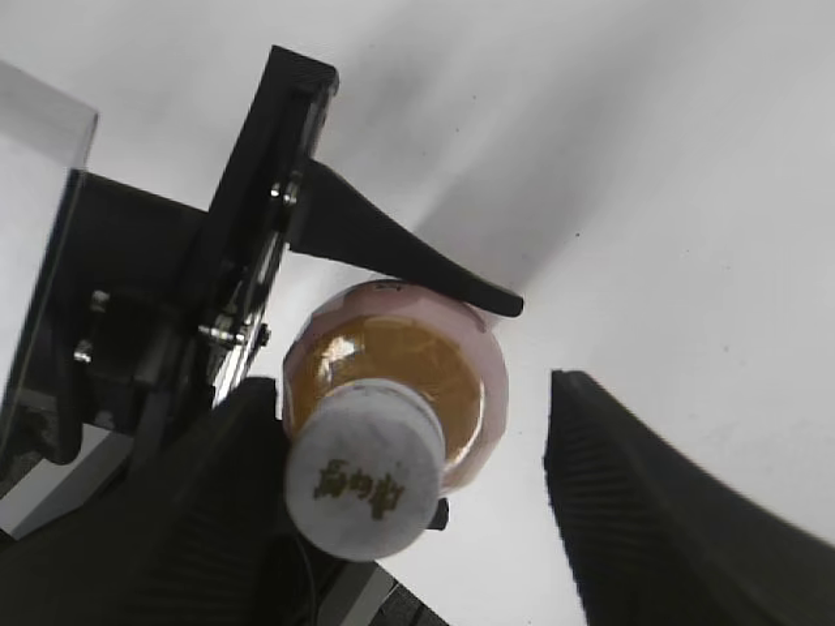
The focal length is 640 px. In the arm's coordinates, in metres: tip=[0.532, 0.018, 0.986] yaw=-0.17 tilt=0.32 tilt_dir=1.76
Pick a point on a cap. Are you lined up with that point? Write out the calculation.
Cap: pixel (365, 470)
Where the gripper would land: (417, 415)
Offset right in the image ≈ -0.010 m
Offset up in the image ≈ -0.009 m
Image right, in the arm's axes = (cos(yaw), sin(yaw)) = (cos(-0.17), sin(-0.17)) = (0.986, -0.169)
Image up, in the arm's axes = (-sin(yaw), cos(yaw)) = (0.169, 0.986)
Move = offset right × image right + offset up × image up = -0.010 × (0.986, -0.169) + (-0.009) × (0.169, 0.986) = (-0.011, -0.007) m
Goal = tip + move = (0.532, 0.018) + (-0.011, -0.007) = (0.521, 0.011) m
Length of the move = √((-0.011)² + (-0.007)²) = 0.013 m
Lined up (within 0.02 m)? 0.013 < 0.02, so yes
